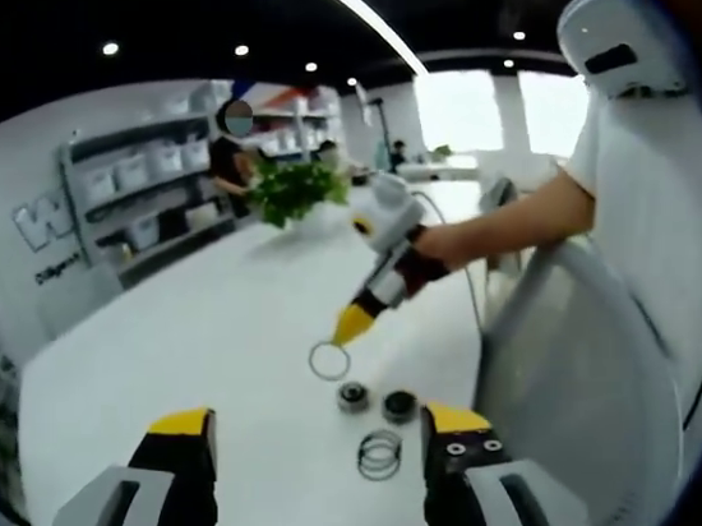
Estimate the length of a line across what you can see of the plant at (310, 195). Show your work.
True size ≈ 34.9 cm
Edge pixels: (249, 195), (346, 195)
Size in the image = 346 - 249 = 97 px
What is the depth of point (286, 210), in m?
0.92
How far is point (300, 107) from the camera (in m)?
3.14
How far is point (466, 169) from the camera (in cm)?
265.4
